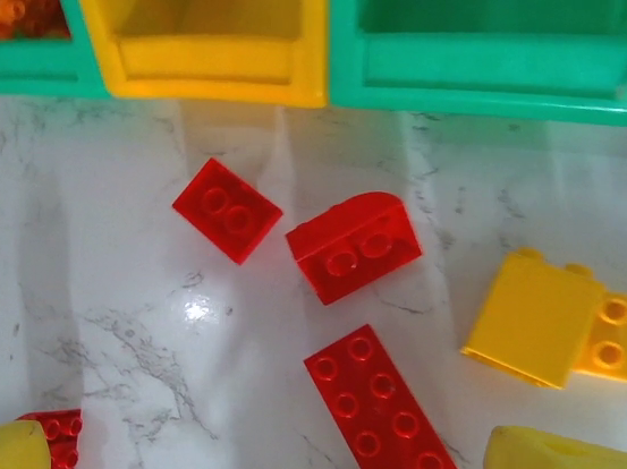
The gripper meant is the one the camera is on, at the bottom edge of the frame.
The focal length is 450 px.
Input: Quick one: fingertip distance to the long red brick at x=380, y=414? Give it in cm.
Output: 9.0 centimeters
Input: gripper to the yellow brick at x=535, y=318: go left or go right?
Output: right
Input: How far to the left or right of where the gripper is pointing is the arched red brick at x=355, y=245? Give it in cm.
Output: 3.6 centimeters right
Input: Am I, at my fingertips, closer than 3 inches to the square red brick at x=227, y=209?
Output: no
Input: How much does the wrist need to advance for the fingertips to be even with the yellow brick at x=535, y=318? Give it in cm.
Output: 6.2 centimeters
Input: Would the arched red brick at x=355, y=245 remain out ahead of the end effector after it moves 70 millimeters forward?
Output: yes
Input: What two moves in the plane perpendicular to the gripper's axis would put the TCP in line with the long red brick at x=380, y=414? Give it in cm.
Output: 4.3 centimeters right / 4.7 centimeters down
